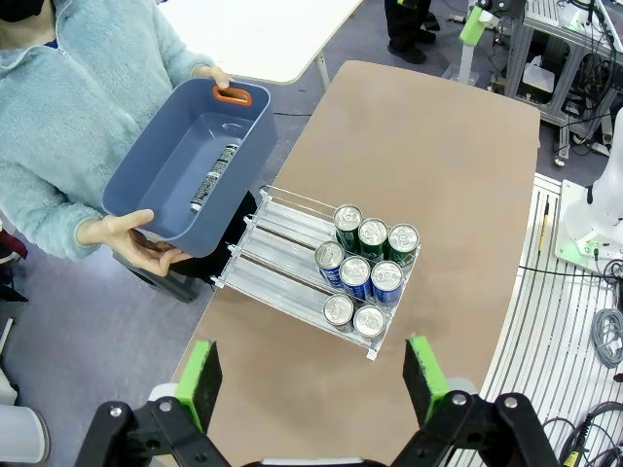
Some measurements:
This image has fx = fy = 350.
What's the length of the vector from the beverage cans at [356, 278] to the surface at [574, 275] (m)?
Looks like 0.635 metres.
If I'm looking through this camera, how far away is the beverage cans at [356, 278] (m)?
Its depth is about 0.563 metres.
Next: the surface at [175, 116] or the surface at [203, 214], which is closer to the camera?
The surface at [203, 214].
